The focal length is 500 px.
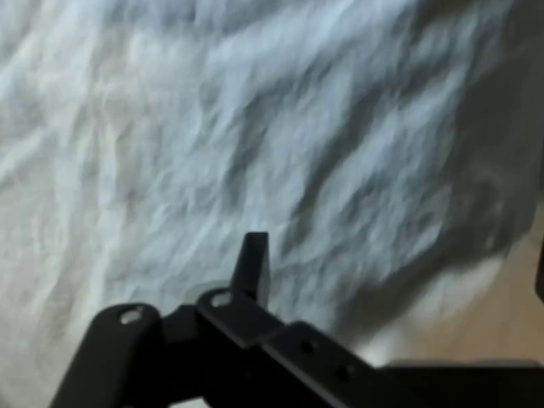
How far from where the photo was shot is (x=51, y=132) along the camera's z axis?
0.20 meters

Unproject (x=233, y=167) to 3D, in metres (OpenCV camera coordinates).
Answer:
(-0.014, -0.013, 0.180)

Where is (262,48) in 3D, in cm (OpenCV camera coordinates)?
(-0.3, -4.9, 15.8)

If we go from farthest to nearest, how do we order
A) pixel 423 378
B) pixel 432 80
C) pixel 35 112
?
pixel 35 112 > pixel 432 80 > pixel 423 378

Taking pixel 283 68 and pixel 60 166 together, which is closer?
pixel 283 68

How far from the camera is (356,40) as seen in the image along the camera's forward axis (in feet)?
0.49

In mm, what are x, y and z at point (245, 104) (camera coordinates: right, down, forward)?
(-9, -33, 168)

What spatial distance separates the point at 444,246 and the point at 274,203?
0.205 feet

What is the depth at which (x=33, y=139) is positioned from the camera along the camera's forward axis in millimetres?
206

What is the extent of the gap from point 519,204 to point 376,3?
0.08 m

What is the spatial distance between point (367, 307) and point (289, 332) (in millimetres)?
101

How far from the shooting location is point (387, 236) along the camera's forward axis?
17.7cm

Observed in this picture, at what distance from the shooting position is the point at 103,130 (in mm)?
192

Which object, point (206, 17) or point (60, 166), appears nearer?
point (206, 17)

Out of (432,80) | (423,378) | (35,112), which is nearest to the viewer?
(423,378)

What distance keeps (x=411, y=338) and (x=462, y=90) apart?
9.7 cm

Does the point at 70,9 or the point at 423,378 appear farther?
the point at 70,9

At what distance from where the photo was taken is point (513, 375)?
0.09 meters

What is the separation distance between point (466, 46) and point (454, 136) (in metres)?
0.03

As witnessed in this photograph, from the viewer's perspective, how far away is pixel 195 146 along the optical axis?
18.1 cm

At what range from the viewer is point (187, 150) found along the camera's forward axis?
183 mm

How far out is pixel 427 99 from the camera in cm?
15.5

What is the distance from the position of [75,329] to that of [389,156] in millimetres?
181
